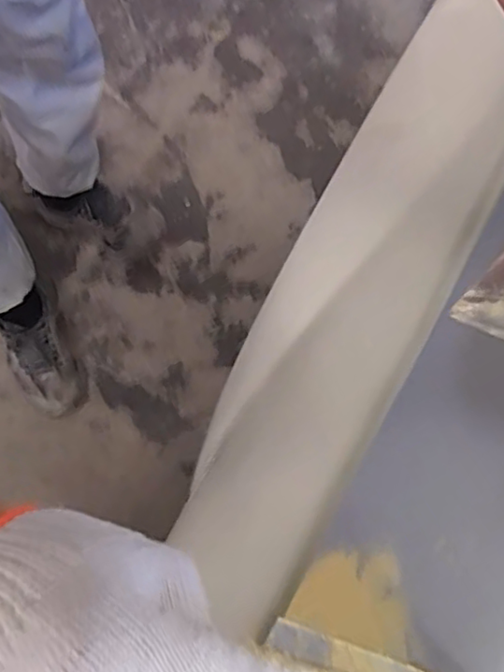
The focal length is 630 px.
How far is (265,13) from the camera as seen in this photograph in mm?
1293

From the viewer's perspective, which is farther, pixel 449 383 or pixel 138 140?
pixel 138 140

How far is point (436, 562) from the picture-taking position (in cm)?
24.3

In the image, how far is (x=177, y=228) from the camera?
1.19 m

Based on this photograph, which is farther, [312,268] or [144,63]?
[144,63]

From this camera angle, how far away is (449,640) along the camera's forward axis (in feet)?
0.74

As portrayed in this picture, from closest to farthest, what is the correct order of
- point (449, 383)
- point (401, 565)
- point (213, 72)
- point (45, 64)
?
point (401, 565) → point (449, 383) → point (45, 64) → point (213, 72)

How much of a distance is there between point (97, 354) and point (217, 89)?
583mm

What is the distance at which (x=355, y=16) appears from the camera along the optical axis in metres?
1.30

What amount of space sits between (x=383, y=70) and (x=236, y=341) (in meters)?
0.63

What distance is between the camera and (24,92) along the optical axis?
825 millimetres

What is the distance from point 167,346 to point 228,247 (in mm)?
219

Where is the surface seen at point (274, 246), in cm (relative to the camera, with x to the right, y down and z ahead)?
(4.2, -16.9, 119.2)

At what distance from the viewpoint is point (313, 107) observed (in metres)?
1.25

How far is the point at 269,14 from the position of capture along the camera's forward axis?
128.9cm

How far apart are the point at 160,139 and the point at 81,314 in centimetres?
37.6

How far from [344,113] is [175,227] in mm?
409

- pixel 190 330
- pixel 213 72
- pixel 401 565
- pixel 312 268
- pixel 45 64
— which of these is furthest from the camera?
pixel 213 72

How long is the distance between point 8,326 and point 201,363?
0.33 metres

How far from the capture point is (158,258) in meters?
1.18

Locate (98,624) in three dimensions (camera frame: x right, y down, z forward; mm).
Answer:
(-42, 79, 177)

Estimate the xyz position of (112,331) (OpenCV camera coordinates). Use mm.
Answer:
(-252, -8, 1143)

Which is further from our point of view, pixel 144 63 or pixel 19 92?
pixel 144 63
